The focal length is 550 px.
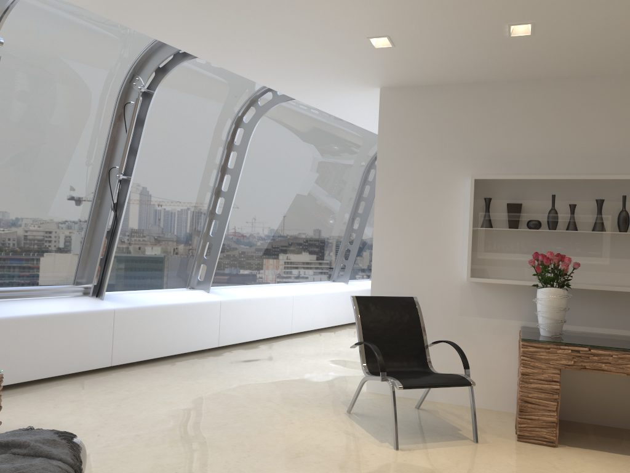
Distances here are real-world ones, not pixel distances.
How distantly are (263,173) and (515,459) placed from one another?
4.95 metres

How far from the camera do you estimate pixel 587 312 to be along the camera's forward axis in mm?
4547

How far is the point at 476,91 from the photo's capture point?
492 centimetres

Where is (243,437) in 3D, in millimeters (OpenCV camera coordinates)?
(-496, 1401, 3806)

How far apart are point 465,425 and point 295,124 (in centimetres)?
464

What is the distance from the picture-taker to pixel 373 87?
5.22 metres

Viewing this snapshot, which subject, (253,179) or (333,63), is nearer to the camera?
(333,63)

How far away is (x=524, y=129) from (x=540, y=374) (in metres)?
2.11

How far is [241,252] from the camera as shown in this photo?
7.65m

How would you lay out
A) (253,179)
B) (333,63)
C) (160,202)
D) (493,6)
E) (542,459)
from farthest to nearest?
1. (253,179)
2. (160,202)
3. (333,63)
4. (542,459)
5. (493,6)

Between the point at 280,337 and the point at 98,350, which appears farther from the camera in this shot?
the point at 280,337

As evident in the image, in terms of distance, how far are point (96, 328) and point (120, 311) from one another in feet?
0.98

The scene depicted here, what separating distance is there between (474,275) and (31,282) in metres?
4.15

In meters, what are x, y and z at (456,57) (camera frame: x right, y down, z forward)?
(1.12, -1.42, 4.33)

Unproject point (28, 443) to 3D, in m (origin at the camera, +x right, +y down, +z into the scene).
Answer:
(-1.15, 0.83, 2.18)

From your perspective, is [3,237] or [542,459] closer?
[542,459]

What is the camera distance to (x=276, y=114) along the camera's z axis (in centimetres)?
710

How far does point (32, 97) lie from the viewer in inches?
186

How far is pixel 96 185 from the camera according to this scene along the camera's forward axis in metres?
5.50

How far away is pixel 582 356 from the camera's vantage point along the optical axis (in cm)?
386

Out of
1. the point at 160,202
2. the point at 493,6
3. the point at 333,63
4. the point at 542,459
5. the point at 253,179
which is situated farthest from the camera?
the point at 253,179

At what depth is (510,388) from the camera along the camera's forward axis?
4732 millimetres

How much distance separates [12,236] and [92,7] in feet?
7.75
